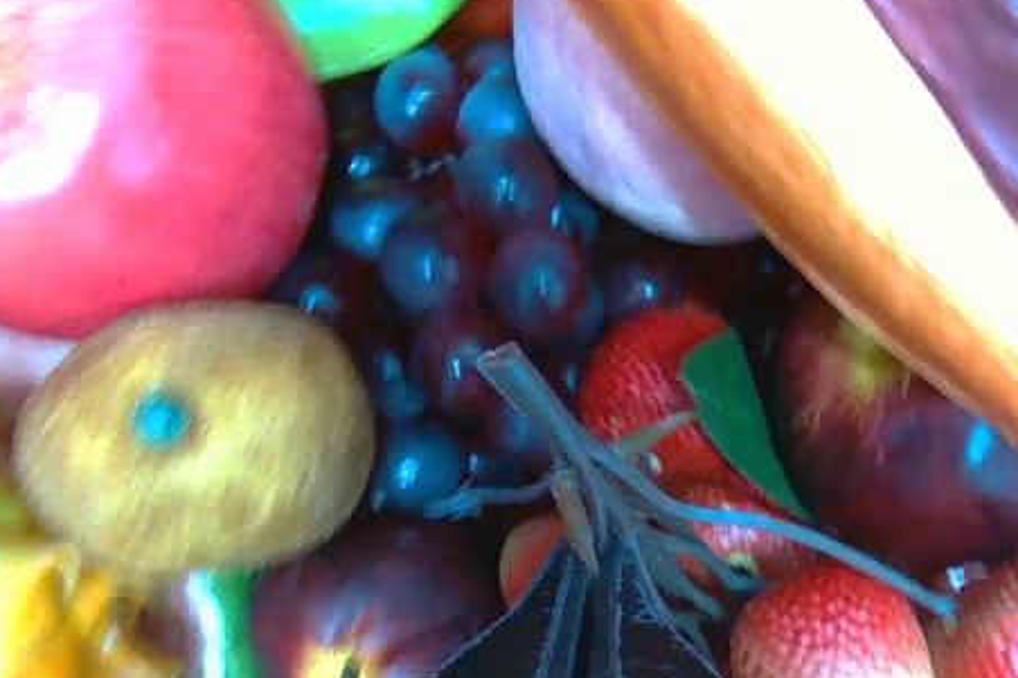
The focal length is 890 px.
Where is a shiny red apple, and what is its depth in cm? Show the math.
Position in the image: (897, 469)
Edge pixels: (774, 375), (1013, 555)
Size in pixels = √((1013 - 774)² + (555 - 375)²) = 299 px
Actual size ≈ 5.8 cm
Depth = focal length · actual size / size in pixels = 890 · 5.8 / 299 = 17.3 cm
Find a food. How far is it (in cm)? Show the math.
Position in the image: (201, 435)
Edge pixels: (178, 308), (208, 567)
Size in pixels = √((208 - 178)² + (567 - 308)²) = 261 px
Actual size ≈ 4.1 cm
Depth = focal length · actual size / size in pixels = 890 · 4.1 / 261 = 14.0 cm
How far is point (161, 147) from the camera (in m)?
0.128
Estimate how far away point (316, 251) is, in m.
0.178
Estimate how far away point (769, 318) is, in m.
0.192
